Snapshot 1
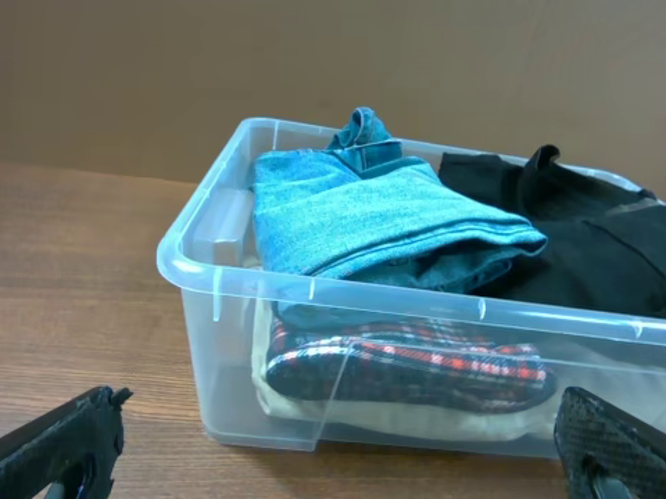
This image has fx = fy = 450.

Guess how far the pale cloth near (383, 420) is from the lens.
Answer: 26.6 centimetres
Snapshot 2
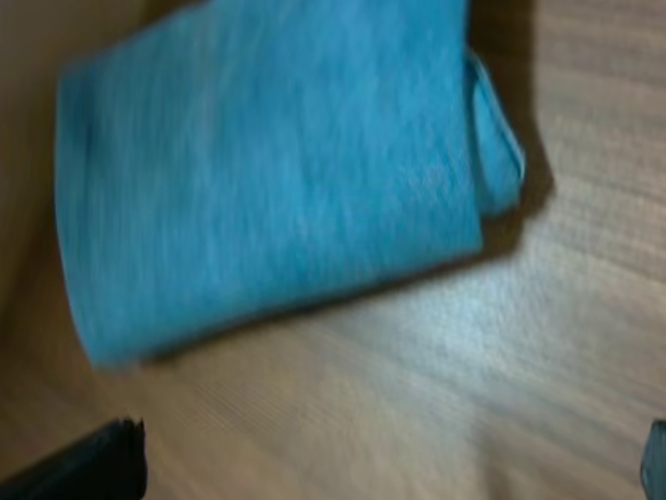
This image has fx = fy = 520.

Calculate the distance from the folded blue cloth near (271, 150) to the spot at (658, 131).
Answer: 16.5 centimetres
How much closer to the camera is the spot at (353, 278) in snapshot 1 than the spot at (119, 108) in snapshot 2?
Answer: 4.4 centimetres
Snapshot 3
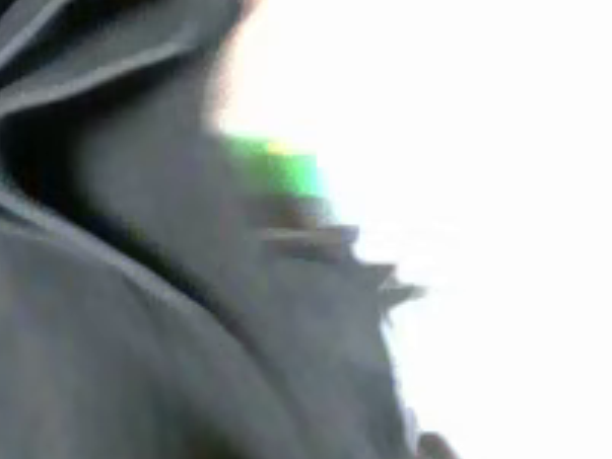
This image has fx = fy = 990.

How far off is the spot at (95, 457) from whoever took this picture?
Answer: 25.6 centimetres
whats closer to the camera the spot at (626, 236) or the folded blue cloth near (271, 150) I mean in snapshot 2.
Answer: The spot at (626, 236)
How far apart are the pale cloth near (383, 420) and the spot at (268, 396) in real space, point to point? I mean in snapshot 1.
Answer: 7.1 centimetres
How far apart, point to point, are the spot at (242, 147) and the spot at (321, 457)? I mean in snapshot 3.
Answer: 8.6 centimetres
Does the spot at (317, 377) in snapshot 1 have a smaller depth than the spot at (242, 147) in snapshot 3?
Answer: Yes
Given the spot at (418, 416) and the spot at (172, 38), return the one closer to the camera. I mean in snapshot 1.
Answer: The spot at (418, 416)
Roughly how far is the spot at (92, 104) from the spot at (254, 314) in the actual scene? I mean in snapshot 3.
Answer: 7.3 centimetres
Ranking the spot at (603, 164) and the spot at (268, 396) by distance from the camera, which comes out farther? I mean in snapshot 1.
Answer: The spot at (603, 164)
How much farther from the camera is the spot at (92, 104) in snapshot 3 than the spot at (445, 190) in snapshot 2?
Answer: 7.7 centimetres
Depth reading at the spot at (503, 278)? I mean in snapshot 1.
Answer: 28.3 centimetres
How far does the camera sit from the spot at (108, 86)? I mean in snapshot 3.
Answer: 27.0 centimetres
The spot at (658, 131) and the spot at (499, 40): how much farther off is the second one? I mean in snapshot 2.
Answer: 4.3 centimetres
